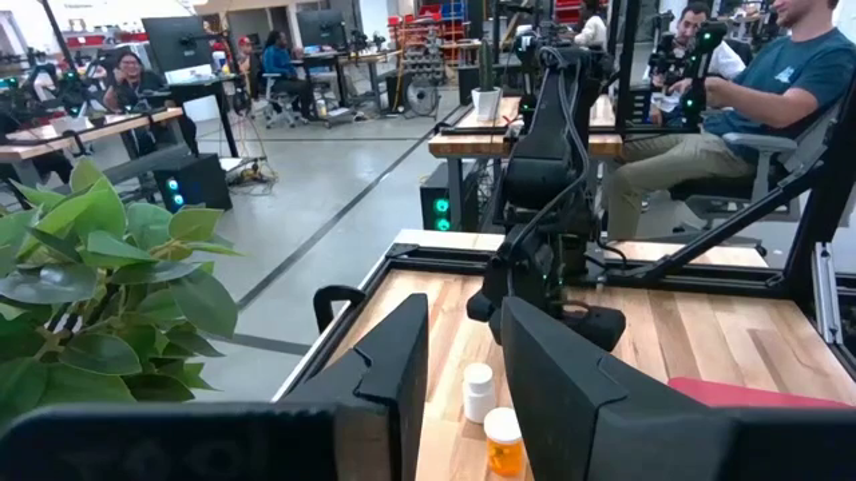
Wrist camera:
Would it be accurate to say the white cap at [500, 420] is farther from the camera than the plant at [111, 301]?
Answer: yes
Is it accurate to tell a viewer of this photo that the white cap at [500, 420] sits on the left side of the plant at [111, 301]?
Answer: no
Which statement about distance from the camera is false: the plant at [111, 301] is nearer or the white cap at [500, 420] is nearer?
Answer: the white cap is nearer
Sweeping across the image from its right edge, which of the white cap at [500, 420] or the plant at [111, 301] would the gripper draw level with first?
Answer: the white cap
Suppose the image is rotated 180 degrees. Which of the white cap at [500, 420] or the plant at [111, 301] would end up nearer the top edge?
Answer: the white cap
